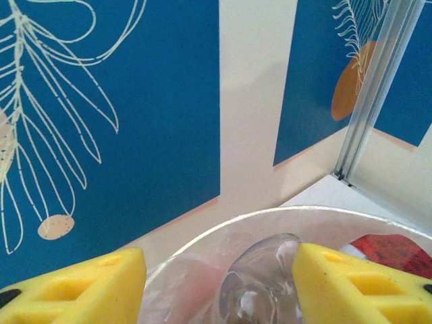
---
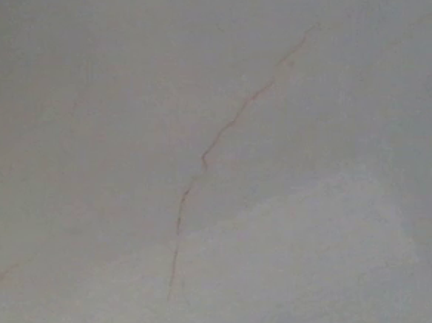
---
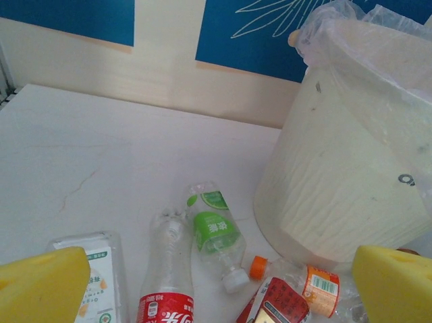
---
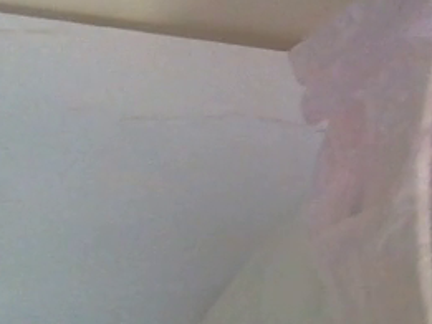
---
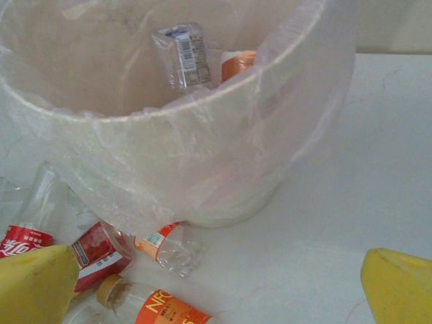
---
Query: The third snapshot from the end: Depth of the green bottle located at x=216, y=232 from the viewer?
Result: 356 mm
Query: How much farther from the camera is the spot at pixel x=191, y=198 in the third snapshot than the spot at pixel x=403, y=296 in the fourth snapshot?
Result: 283 mm
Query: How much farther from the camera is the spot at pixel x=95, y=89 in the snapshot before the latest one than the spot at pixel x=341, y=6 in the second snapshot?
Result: 72 mm
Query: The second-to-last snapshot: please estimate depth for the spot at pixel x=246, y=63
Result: 489 mm
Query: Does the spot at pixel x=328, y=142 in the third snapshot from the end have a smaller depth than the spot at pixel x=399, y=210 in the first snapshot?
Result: yep
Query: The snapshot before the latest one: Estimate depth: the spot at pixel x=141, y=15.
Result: 471 mm
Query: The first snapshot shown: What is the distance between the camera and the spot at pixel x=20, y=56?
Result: 200 mm
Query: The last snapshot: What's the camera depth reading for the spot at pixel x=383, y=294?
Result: 84 mm
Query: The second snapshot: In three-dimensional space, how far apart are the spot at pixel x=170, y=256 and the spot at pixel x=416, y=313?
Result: 133 mm
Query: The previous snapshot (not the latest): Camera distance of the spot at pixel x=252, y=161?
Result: 456 mm
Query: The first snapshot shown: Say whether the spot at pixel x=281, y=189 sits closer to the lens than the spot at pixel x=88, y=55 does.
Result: nope
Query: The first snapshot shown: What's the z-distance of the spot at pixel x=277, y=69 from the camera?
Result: 376 mm
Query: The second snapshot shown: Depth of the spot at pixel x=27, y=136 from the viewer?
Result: 365 mm
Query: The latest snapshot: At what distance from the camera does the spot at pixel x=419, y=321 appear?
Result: 70 mm
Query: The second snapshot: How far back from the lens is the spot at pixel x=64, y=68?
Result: 380 mm
